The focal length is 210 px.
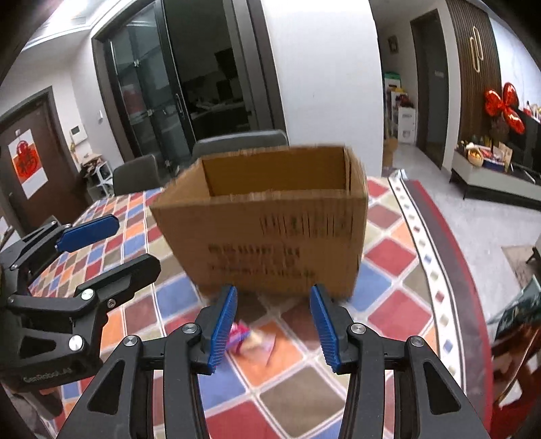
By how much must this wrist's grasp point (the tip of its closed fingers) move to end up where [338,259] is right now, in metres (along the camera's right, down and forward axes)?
(0.063, -0.010, 0.069)

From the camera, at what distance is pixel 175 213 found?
0.665 ft

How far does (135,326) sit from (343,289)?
1.040 feet

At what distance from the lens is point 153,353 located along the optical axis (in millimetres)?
63

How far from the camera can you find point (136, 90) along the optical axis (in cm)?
115.0

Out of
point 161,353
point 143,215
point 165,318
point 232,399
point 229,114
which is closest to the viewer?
point 161,353

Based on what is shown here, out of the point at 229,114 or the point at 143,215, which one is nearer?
the point at 143,215

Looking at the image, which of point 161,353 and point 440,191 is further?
point 440,191

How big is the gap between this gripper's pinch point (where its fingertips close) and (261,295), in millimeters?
156

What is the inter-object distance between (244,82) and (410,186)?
4.391ft

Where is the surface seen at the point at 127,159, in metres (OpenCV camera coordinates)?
(-1.404, -0.706, 1.558)

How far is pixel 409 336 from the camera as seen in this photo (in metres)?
0.19

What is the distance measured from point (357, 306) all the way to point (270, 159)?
0.776 feet

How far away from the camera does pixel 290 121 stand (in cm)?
111.1

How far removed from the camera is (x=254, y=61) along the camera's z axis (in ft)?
3.22

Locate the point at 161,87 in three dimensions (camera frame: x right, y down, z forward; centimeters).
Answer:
(-86.2, -111.9, 113.5)

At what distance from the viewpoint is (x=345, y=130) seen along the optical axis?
1.07 metres

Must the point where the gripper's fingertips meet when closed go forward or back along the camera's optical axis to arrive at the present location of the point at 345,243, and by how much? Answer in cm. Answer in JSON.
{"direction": "forward", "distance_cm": 5.3}

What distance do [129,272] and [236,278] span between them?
173 millimetres

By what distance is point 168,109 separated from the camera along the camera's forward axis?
4.175 feet

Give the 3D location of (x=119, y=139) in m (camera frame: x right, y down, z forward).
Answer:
(-1.440, -0.871, 1.405)

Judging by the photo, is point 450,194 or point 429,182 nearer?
point 450,194

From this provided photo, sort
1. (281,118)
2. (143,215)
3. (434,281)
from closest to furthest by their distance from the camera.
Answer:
(434,281)
(143,215)
(281,118)

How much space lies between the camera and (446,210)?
1.34 metres

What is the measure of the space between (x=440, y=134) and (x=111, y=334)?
3151 mm

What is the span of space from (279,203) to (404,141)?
3479 millimetres

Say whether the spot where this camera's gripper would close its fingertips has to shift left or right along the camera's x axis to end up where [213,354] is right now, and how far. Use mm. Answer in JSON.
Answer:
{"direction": "left", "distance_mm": 24}
